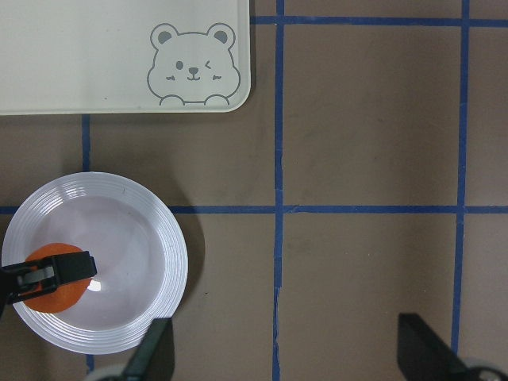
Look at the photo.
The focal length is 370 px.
The straight-line distance between the gripper tips and the plate at x=106, y=214 is 0.359 m.
